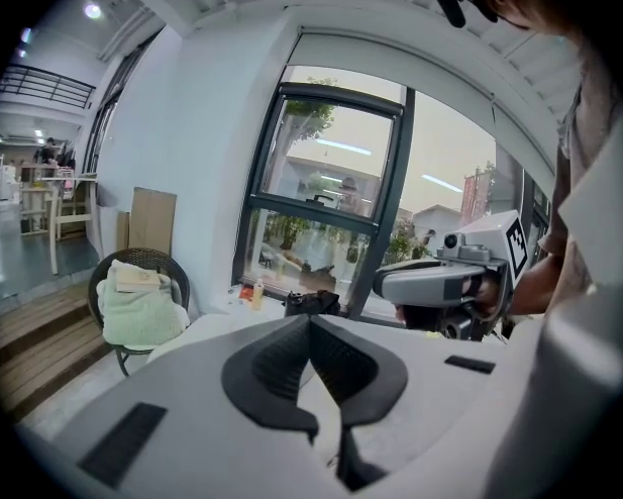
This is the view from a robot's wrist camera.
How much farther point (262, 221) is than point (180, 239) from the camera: 325 mm.
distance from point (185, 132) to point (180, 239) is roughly 683 mm
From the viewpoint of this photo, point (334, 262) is 1121 mm away.
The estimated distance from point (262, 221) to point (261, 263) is 333 mm.
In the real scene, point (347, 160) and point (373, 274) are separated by 759 mm, point to point.
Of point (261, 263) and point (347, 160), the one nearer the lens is point (347, 160).
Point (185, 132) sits 626 mm from the camera.
